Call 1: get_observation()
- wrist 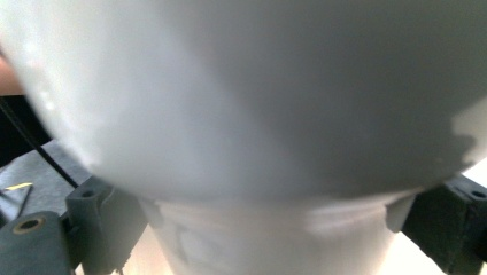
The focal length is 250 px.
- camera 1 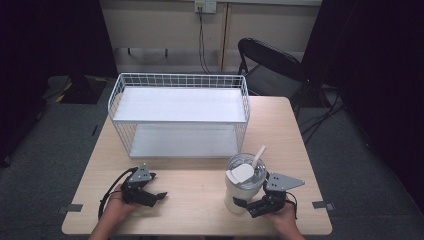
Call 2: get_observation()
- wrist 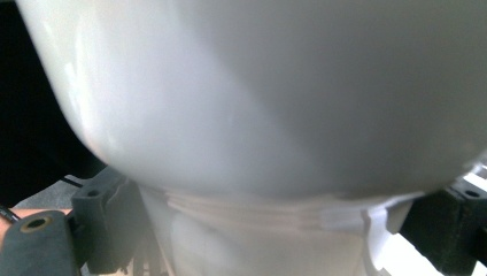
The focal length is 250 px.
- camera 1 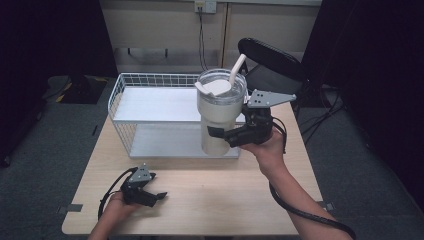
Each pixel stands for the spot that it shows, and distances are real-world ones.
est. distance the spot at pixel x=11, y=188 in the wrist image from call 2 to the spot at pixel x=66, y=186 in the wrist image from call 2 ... 0.4 meters
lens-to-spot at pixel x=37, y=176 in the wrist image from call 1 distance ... 1.4 meters
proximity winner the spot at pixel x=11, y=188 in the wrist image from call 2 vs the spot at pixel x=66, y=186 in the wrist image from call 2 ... the spot at pixel x=11, y=188 in the wrist image from call 2
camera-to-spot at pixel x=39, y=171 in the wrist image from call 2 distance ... 1.3 meters
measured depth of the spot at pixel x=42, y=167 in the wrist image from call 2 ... 1.3 meters
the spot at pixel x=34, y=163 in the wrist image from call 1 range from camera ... 1.5 meters
